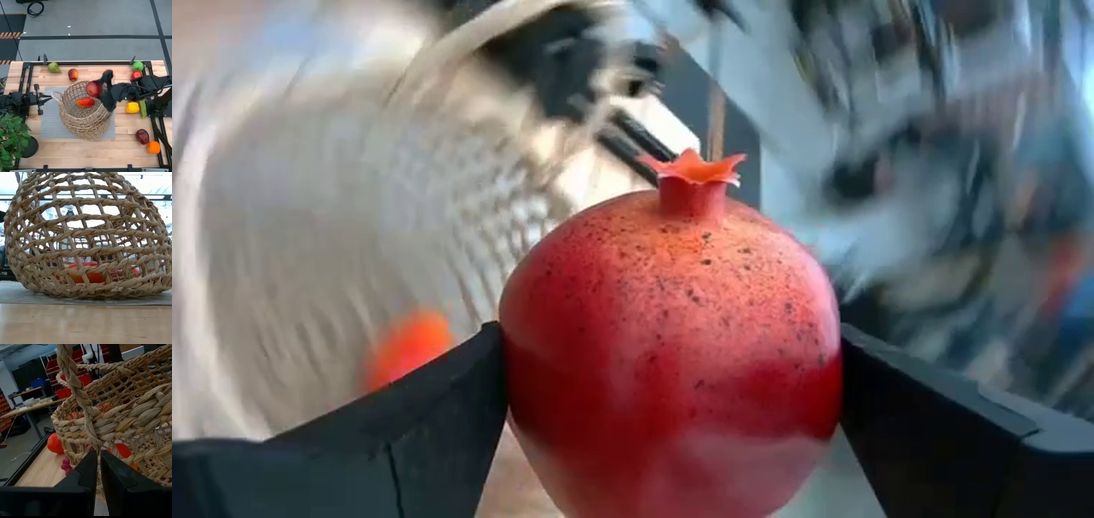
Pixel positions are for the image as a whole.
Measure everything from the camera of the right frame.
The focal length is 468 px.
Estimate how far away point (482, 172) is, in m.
0.523
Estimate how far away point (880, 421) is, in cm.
8.4
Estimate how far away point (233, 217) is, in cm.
34.8
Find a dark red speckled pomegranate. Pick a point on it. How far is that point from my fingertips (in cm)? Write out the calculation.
Where the fingertips would meet: at (676, 340), depth ≈ 10.9 cm
Dark red speckled pomegranate: at (671, 359), depth ≈ 7.9 cm
Ahead = object depth - fingertip depth = 7.9 - 10.9 = -3.0 cm
Right of the fingertips ≈ -0.4 cm
Down from the fingertips ≈ -0.2 cm
Straight-line distance = √(ahead² + right² + down²) = √((-3.0)² + (-0.4)² + (-0.2)²) = 3.0 cm
